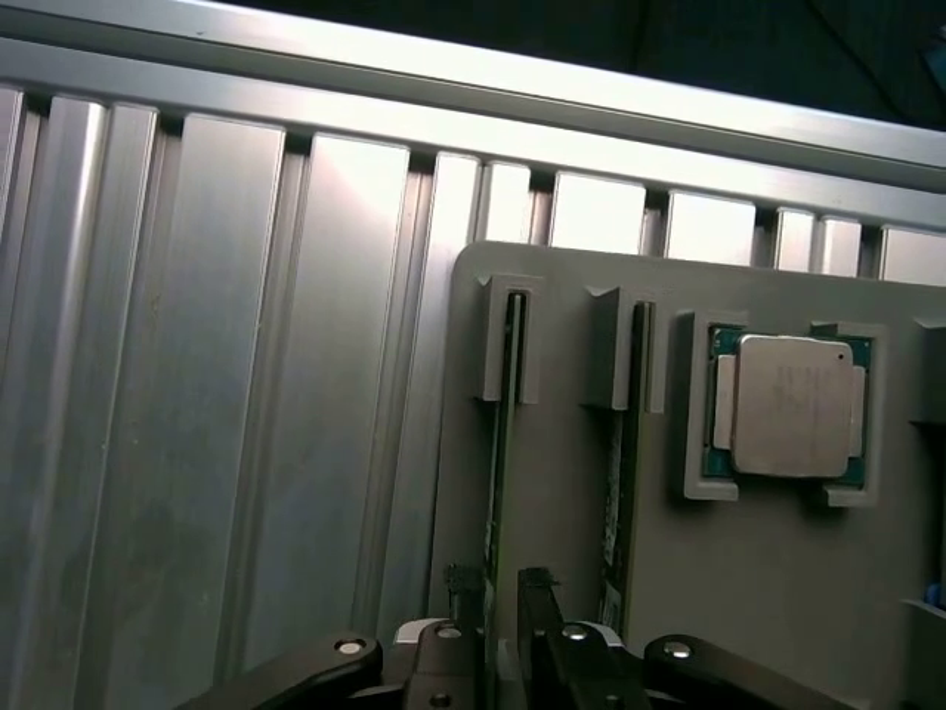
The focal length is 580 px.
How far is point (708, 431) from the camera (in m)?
0.177
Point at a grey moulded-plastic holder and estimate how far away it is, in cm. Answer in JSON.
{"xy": [790, 577], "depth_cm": 18.8}
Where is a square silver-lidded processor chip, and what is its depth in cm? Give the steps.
Pixel: (793, 380)
Opposite edges: (788, 477), (796, 338)
Apparent size = √((796 − 788)² + (477 − 338)²) = 139 px
True size ≈ 4.2 cm
Distance = focal length × true size ÷ apparent size = 580 × 4.2 ÷ 139 = 17.5 cm
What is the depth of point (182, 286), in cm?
18.0
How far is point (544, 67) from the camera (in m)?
0.193
